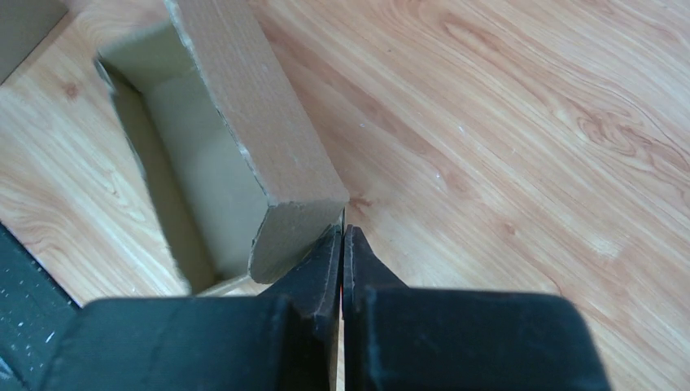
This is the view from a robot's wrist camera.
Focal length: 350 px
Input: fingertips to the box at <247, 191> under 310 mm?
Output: Yes.
